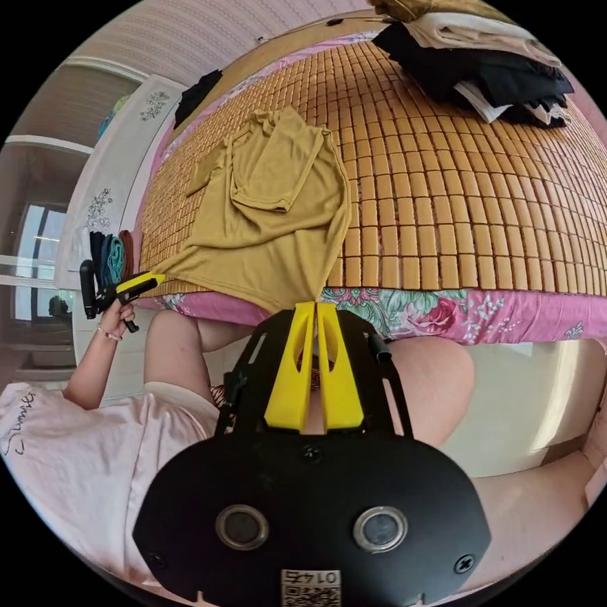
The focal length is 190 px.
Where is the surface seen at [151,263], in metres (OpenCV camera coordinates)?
(-0.598, -0.153, 0.612)

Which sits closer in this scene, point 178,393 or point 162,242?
point 178,393

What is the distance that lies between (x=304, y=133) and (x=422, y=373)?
0.404 m

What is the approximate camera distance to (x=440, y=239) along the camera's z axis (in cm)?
18.0

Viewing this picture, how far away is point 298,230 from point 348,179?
0.104m

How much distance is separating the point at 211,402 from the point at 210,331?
10.86 inches

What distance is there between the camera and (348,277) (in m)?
0.235

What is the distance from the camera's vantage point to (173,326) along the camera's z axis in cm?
47.4

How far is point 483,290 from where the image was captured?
0.155 m

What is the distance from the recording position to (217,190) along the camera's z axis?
1.280 ft

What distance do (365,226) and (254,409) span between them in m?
0.235

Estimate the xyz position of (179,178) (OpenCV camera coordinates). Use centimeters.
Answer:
(-47.4, -46.6, 55.1)

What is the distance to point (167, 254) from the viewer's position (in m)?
0.518

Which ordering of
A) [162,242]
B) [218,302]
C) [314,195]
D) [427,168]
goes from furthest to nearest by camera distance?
[162,242] > [218,302] > [314,195] > [427,168]

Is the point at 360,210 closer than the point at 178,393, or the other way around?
the point at 360,210

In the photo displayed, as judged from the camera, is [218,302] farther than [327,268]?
Yes

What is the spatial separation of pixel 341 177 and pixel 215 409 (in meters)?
0.477

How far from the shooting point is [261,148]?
1.100ft

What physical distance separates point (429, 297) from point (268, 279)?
0.227m

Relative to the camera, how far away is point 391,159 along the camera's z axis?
205 mm

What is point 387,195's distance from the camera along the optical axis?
21.1 cm

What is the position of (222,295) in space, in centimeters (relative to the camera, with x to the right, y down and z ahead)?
(-15.9, -1.5, 36.1)

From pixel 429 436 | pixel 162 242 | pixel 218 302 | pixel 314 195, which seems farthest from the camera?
pixel 162 242
